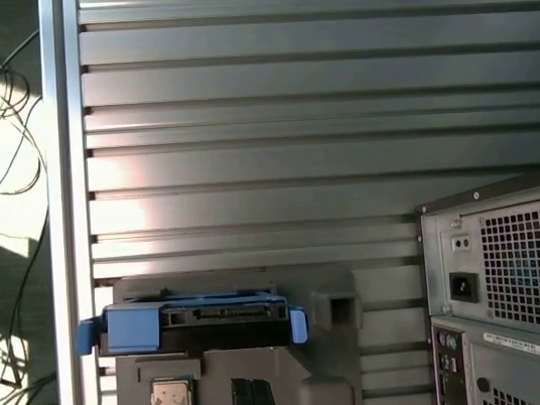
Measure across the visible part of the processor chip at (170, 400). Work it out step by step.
Actual size ≈ 3.3 cm
Edge pixels: (151, 400), (190, 400)
Apparent size = 190 − 151 = 39 px
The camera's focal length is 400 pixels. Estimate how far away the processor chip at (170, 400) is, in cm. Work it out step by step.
Distance from the camera = focal length × actual size ÷ apparent size = 400 × 3.3 ÷ 39 = 33.8 cm
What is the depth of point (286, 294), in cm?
36.1
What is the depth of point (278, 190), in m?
0.369
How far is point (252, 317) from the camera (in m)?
0.209
